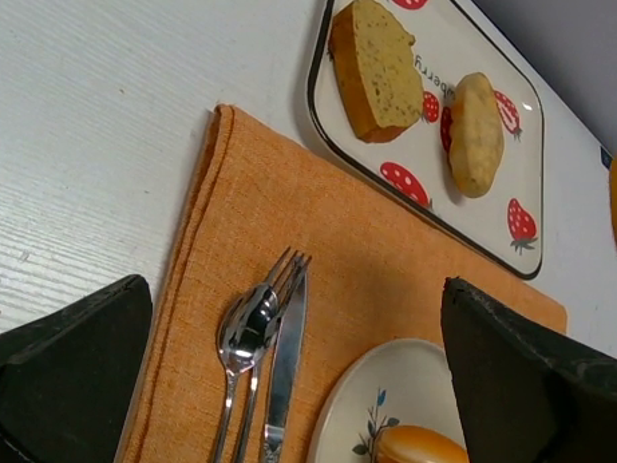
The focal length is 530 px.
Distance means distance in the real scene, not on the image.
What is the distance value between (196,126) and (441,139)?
0.896 feet

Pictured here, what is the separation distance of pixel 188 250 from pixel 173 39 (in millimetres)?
140

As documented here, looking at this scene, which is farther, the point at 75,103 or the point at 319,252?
the point at 319,252

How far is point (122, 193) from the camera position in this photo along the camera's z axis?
0.294 metres

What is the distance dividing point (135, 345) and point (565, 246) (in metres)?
0.648

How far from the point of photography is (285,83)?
39.5cm

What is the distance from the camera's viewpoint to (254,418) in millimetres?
314

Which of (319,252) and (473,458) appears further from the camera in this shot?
(319,252)

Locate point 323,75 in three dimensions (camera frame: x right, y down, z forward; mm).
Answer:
(12, -124, 417)

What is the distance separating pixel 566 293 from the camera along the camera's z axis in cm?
64.2

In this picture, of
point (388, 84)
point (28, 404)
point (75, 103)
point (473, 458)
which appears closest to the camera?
point (28, 404)

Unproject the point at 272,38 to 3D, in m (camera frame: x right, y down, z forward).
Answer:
(-0.027, -0.146, 0.394)

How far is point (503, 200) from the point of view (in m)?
0.577

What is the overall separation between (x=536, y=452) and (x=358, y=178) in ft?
1.120

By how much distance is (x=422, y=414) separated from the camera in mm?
405

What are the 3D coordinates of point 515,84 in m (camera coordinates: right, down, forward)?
(0.256, -0.181, 0.643)

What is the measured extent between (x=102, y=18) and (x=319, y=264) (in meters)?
0.206

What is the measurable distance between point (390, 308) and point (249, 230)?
143 millimetres

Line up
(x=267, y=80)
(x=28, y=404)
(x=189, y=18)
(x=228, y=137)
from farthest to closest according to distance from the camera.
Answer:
(x=267, y=80), (x=189, y=18), (x=228, y=137), (x=28, y=404)

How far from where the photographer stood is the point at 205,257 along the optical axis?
0.985 ft

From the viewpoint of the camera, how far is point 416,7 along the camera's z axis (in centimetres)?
53.4

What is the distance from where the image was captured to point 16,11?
0.275 meters

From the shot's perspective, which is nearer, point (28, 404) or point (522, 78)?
point (28, 404)
